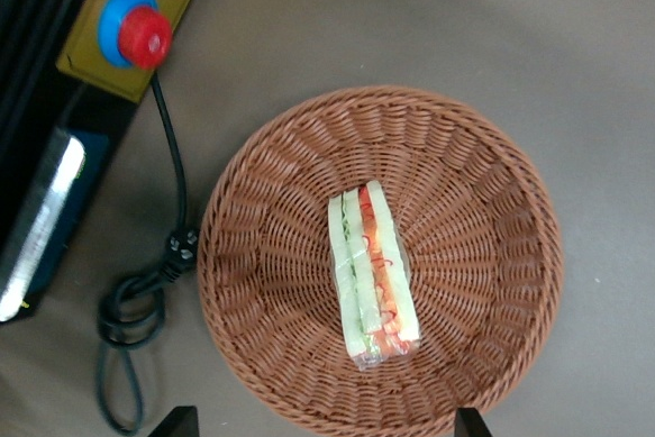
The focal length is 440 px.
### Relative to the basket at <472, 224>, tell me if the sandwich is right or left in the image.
left

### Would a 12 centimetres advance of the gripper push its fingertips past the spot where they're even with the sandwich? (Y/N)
N

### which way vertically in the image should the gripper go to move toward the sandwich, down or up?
up

